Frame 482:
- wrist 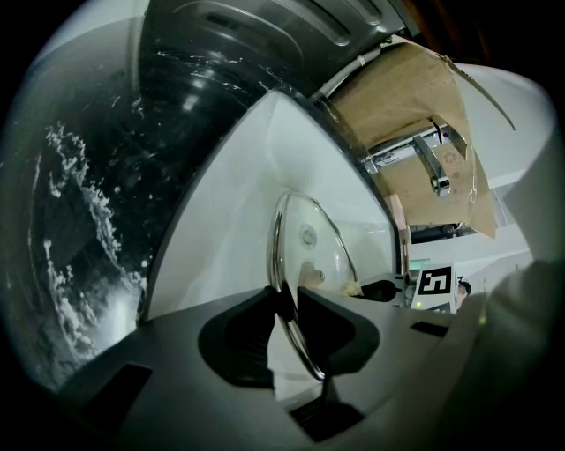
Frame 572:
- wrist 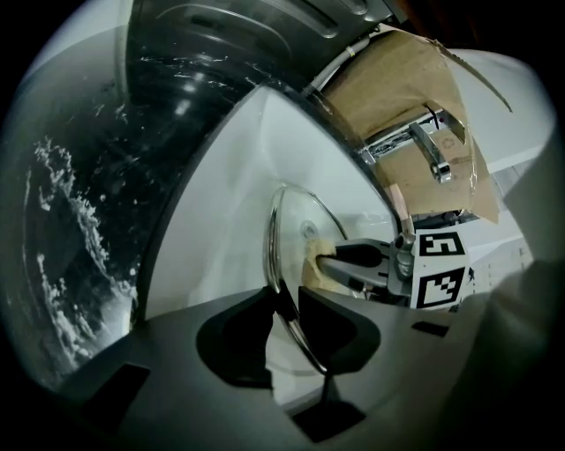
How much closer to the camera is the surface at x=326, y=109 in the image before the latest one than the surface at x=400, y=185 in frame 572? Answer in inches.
6.4 inches

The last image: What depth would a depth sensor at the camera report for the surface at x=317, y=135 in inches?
6.7 inches

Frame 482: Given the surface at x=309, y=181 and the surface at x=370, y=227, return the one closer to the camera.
the surface at x=309, y=181

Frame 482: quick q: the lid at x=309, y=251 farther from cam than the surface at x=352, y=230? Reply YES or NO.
NO

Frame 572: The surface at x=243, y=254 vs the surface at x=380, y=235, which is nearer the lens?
the surface at x=243, y=254

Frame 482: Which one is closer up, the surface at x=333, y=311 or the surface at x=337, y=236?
the surface at x=333, y=311

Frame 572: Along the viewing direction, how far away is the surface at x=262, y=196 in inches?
8.1 inches

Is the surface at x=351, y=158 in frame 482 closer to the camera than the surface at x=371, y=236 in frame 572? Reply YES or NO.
YES

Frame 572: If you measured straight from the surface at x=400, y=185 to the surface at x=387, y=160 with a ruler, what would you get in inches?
4.4 inches

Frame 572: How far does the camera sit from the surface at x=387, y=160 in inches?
10.7 inches

